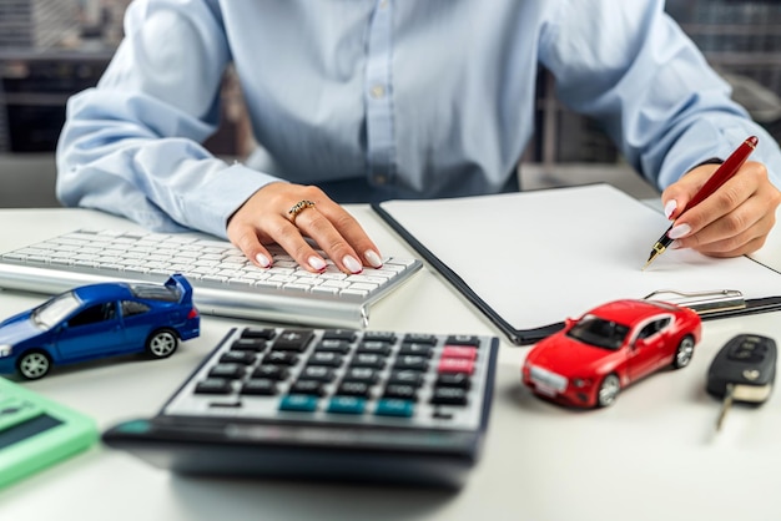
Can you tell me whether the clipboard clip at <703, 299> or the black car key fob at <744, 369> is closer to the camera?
the black car key fob
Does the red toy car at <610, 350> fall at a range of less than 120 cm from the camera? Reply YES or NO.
YES
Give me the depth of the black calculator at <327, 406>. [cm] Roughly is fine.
65 cm
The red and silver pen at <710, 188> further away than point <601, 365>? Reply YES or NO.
YES
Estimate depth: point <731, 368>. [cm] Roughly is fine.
72 cm
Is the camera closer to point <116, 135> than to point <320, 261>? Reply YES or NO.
NO
